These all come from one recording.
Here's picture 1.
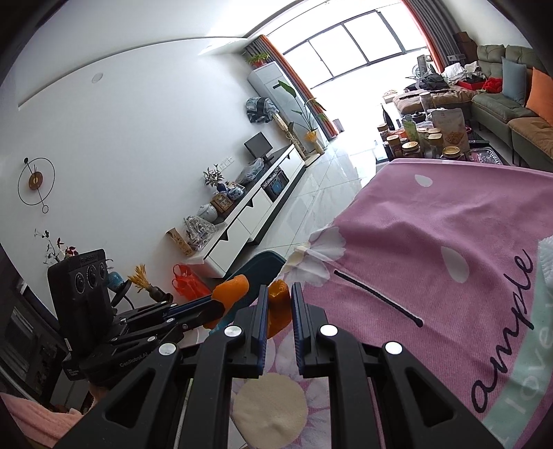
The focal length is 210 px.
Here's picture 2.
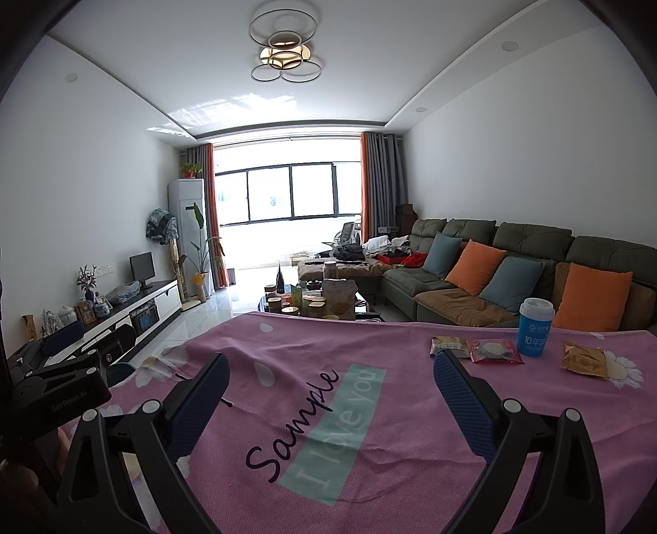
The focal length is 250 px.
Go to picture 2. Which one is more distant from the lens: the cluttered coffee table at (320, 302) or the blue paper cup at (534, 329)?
The cluttered coffee table.

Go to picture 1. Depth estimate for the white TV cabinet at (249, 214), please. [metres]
1.76 m.

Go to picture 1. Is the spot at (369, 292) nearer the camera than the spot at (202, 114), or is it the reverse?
The spot at (369, 292).

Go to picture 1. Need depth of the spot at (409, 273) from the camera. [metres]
0.15 m.

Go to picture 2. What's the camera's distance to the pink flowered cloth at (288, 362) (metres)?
0.29 m.

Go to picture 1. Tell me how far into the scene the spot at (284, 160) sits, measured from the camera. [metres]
2.24 m.

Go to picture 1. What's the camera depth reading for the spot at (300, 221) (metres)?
1.72 m.

